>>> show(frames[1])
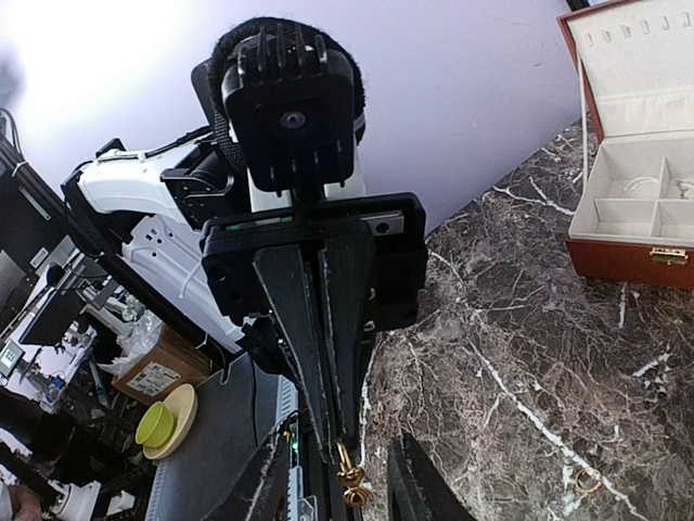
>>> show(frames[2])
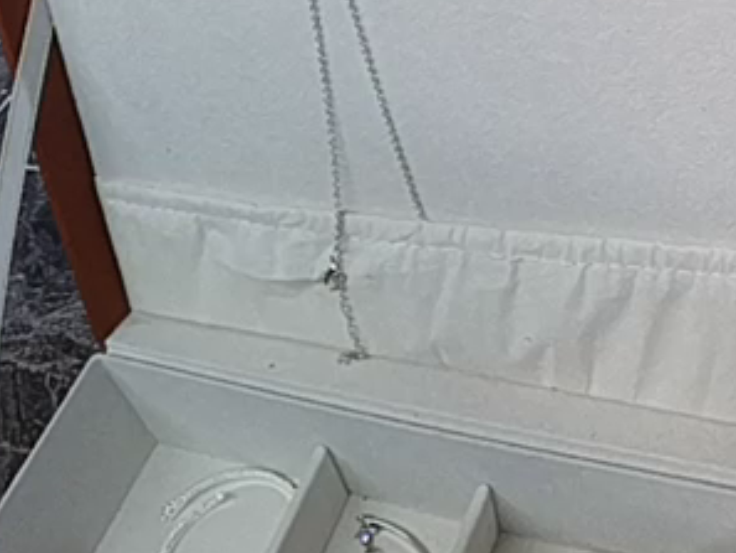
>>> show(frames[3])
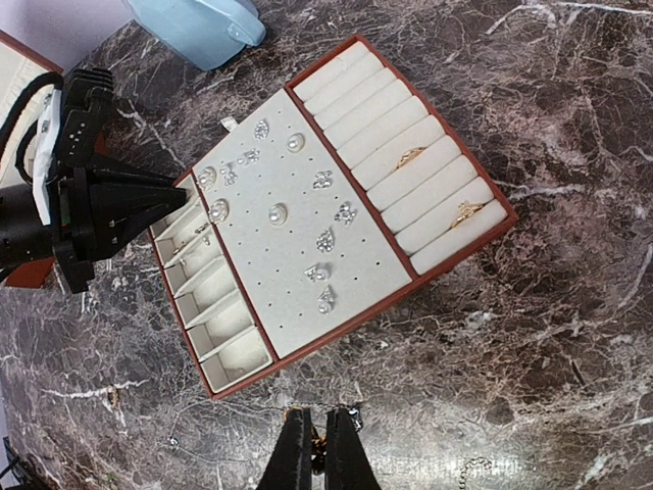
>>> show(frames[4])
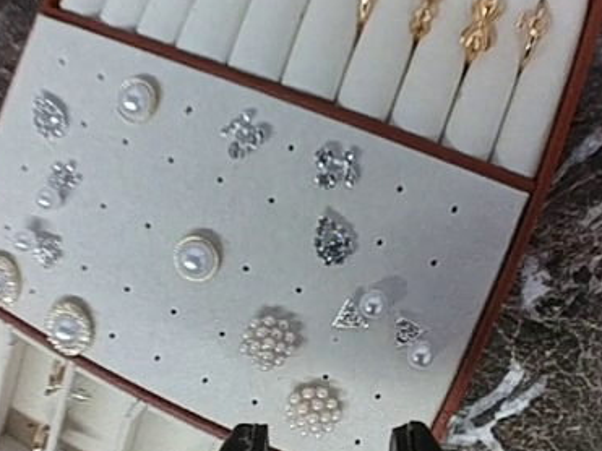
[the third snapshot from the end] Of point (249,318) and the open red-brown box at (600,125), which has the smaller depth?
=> The open red-brown box at (600,125) is closer.
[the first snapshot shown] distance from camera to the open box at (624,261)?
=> 29.0 centimeters, roughly.
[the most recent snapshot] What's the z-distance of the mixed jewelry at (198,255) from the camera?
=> 14.0 centimeters or so.
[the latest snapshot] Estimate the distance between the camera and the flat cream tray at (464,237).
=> Roughly 13.3 centimeters.
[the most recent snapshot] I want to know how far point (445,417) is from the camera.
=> Estimated at 13.6 centimeters.
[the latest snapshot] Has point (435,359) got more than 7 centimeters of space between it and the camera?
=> yes
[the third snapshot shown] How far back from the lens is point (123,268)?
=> Its depth is about 29.6 centimeters.
